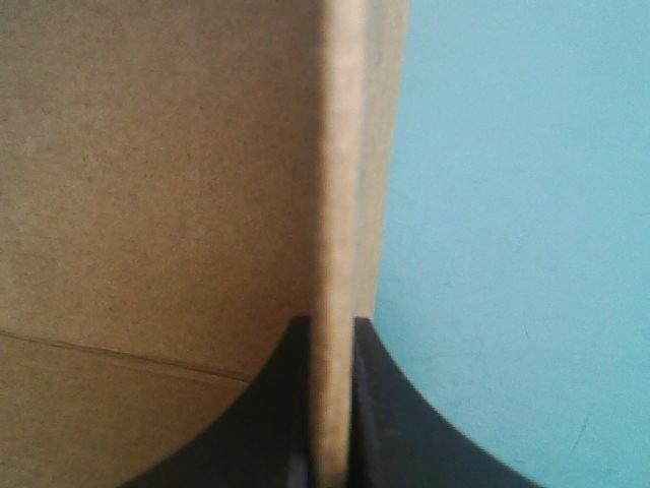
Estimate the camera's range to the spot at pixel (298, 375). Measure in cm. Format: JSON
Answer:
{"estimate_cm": 9.0}
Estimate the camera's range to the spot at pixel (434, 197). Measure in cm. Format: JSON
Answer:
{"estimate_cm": 28.5}
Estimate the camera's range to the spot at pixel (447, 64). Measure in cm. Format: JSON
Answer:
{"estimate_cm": 29.5}
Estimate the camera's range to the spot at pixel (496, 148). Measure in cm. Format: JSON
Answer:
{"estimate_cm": 28.8}
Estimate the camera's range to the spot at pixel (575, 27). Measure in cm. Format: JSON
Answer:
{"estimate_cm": 29.7}
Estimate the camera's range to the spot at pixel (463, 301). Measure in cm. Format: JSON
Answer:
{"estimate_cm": 27.6}
